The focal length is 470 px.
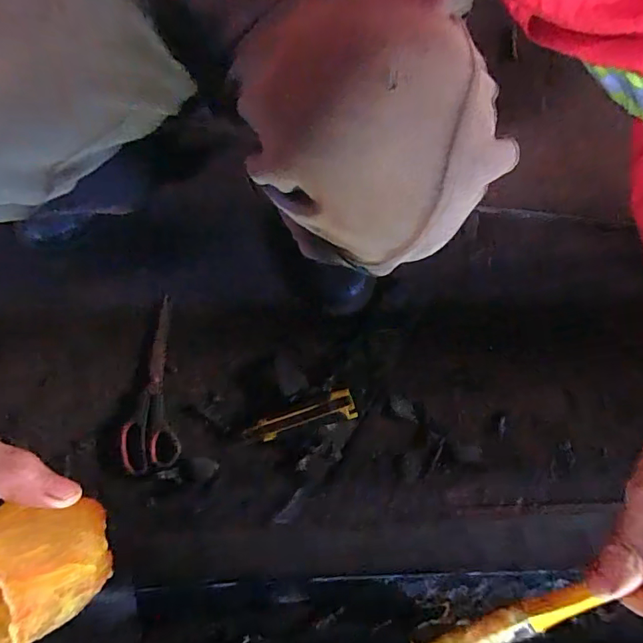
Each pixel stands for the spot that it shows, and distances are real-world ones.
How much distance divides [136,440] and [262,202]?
0.352 m

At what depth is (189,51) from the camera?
0.417 meters

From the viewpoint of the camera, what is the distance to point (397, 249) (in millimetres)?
264

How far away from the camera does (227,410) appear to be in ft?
2.045

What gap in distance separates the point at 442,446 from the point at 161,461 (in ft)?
1.173

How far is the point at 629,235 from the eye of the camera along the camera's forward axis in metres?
0.681

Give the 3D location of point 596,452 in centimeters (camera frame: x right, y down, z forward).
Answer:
(35.4, 16.9, 60.9)

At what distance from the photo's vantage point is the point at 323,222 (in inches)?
10.38

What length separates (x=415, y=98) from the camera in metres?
0.214

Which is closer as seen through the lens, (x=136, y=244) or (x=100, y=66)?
(x=100, y=66)

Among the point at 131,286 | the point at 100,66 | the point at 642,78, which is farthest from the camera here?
the point at 131,286

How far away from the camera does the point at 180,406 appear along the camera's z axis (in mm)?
620

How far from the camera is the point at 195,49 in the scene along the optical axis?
1.360 feet

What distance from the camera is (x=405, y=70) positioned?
0.215 meters

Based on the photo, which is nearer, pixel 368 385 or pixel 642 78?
pixel 642 78

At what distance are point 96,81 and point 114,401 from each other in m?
0.388

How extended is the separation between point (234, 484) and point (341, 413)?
0.162 metres

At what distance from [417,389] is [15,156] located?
48.4cm

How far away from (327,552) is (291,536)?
0.161 feet

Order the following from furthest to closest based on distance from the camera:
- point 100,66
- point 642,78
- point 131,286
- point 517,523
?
1. point 131,286
2. point 517,523
3. point 100,66
4. point 642,78

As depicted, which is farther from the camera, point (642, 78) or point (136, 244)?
point (136, 244)

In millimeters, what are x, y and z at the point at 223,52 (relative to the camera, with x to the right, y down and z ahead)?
(-86, -237, 416)

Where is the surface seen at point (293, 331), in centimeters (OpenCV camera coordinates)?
(-3.8, 1.3, 63.5)
